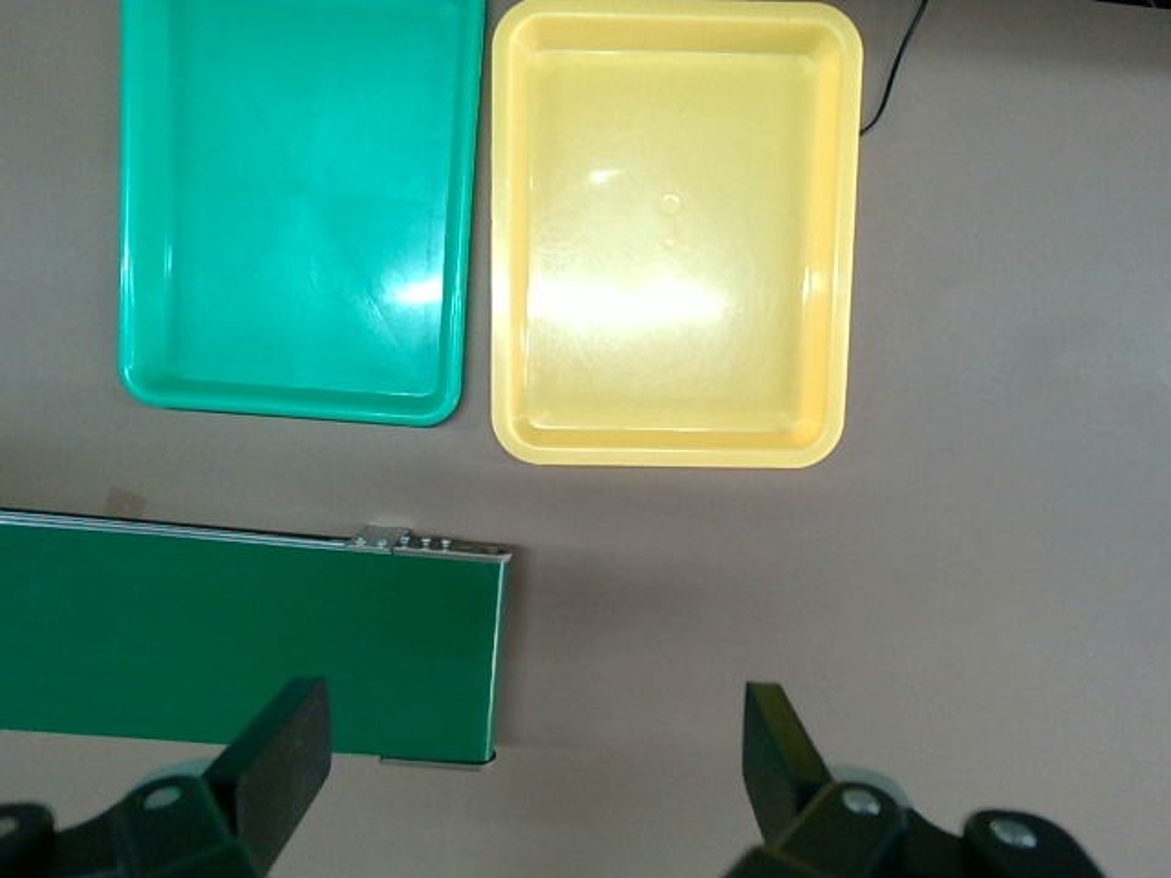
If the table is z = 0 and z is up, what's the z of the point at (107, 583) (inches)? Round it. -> 3 in
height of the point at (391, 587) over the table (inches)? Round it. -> 3 in
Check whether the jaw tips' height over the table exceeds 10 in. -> yes
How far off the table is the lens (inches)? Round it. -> 22 in
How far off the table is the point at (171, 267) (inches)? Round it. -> 0 in
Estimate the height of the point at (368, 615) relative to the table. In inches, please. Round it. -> 3 in
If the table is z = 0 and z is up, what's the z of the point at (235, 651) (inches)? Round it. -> 3 in
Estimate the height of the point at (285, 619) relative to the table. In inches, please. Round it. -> 3 in
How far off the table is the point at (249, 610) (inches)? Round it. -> 3 in
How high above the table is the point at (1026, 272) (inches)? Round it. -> 0 in
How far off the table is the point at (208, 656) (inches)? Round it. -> 3 in
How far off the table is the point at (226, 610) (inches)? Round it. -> 3 in
